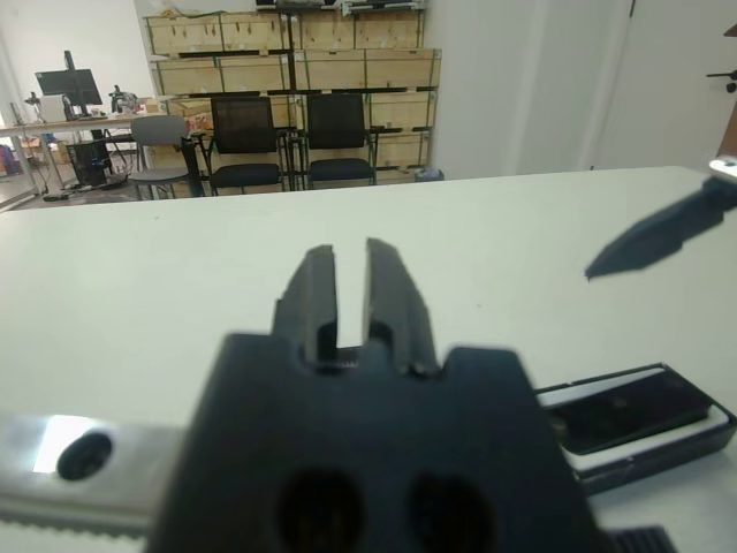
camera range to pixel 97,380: 23 centimeters
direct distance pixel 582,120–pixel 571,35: 56 centimeters
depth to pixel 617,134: 229 centimeters
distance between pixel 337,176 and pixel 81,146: 248 centimeters
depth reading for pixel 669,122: 194 centimeters
